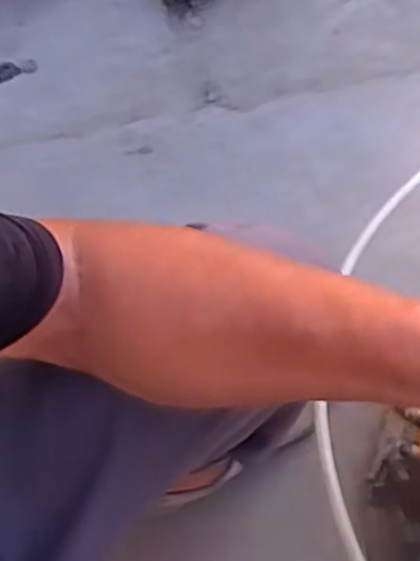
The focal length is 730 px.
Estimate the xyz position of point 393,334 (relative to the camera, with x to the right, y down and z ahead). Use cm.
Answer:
(7.2, 2.1, 28.7)

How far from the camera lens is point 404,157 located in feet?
3.232

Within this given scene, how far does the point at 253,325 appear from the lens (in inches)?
12.97

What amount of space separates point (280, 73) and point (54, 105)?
0.352 metres

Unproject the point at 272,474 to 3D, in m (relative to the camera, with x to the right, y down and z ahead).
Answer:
(0.074, 0.228, 0.871)

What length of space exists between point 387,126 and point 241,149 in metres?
0.207

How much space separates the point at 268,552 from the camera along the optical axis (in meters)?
0.832

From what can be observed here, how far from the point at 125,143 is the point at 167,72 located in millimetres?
144

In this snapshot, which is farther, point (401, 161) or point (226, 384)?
point (401, 161)

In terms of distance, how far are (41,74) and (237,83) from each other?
310mm

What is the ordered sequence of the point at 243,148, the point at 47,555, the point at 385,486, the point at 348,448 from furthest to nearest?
the point at 243,148 → the point at 348,448 → the point at 385,486 → the point at 47,555

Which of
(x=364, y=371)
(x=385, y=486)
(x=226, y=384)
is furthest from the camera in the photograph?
(x=385, y=486)

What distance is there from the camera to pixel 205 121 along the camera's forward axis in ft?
3.491

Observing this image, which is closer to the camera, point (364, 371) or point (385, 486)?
point (364, 371)

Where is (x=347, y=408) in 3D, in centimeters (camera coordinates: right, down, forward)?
(16.9, 15.7, 90.3)

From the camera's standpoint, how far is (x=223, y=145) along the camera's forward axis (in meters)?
1.051

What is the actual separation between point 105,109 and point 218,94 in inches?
6.82

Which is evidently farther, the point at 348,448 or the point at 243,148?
the point at 243,148

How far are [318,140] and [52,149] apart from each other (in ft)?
1.301

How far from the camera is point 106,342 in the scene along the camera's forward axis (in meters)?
0.378

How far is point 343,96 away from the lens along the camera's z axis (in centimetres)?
107.0

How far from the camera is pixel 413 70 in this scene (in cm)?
109.0

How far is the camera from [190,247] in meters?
0.367
